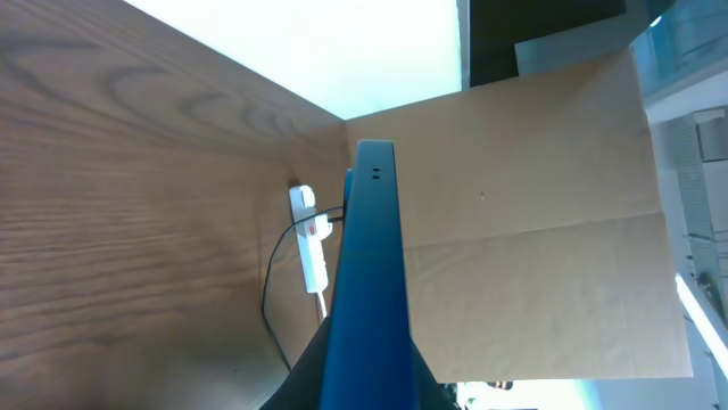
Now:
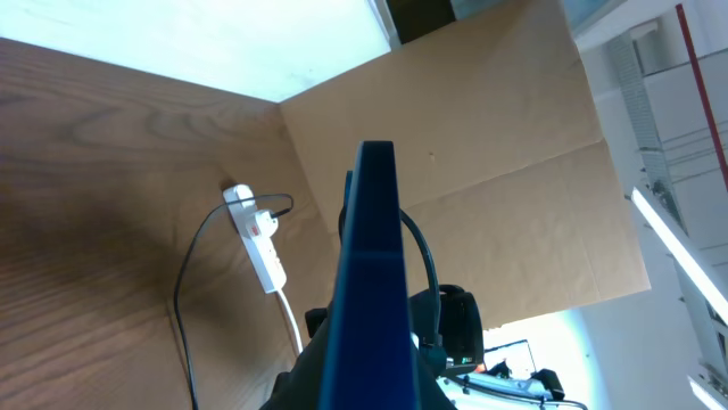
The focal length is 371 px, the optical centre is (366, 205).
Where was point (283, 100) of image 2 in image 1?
[350, 119]
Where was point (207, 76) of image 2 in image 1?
[297, 83]
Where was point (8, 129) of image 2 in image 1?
[150, 94]
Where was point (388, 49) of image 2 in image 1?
[459, 88]
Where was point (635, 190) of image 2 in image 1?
[678, 277]
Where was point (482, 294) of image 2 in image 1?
[511, 345]
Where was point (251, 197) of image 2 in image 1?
[313, 199]
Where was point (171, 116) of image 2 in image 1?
[262, 112]
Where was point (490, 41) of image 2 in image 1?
[561, 98]
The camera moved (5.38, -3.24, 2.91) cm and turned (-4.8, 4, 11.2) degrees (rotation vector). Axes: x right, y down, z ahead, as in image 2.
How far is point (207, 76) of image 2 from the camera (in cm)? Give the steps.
Match in image 1: (297, 83)
Lens distortion: small
Corrected for the turn = (297, 83) rotated by (4.8, -4, -11.2) degrees = (241, 64)
Disparity in x = 241 - 207 = 34 px
Pixels from centre = 241 - 366 = -125 px
Depth = (focal length * move right - pixels from centre * move ahead) / disparity = (371 * 5.38 - (-125) * 2.91) / 34 = (1995.98 - (-363.75)) / 34 = 2359.73 / 34 = 69.4 cm
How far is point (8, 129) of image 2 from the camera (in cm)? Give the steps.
Match in image 1: (150, 94)
Lens distortion: small
Corrected for the turn = (150, 94) rotated by (4.8, -4, -11.2) degrees = (86, 104)
Disparity in x = 86 - 8 = 78 px
Pixels from centre = 86 - 366 = -280 px
Depth = (focal length * move right - pixels from centre * move ahead) / disparity = (371 * 5.38 - (-280) * 2.91) / 78 = (1995.98 - (-814.8)) / 78 = 2810.78 / 78 = 36.0 cm
